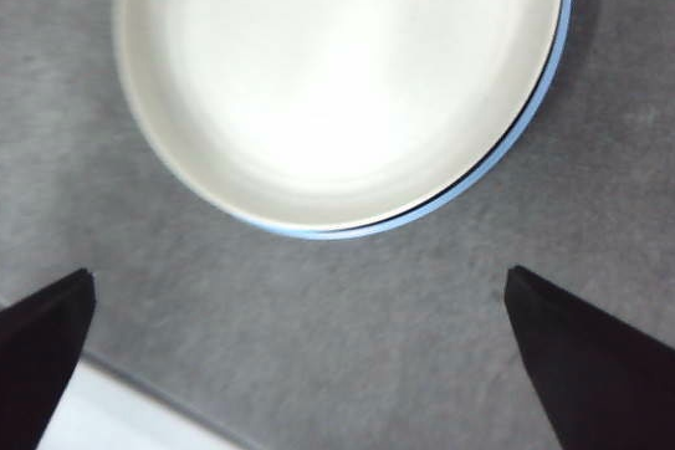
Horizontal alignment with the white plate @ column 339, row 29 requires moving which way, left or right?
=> That's right.
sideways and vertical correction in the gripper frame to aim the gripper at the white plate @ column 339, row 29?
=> Go 0.7 inches right and 1.1 inches up.
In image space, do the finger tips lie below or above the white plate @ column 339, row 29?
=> The finger tips appear below the white plate @ column 339, row 29 in the photo.
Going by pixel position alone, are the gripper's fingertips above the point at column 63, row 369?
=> Yes.
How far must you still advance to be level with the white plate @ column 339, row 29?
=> Approximately 6.7 inches.
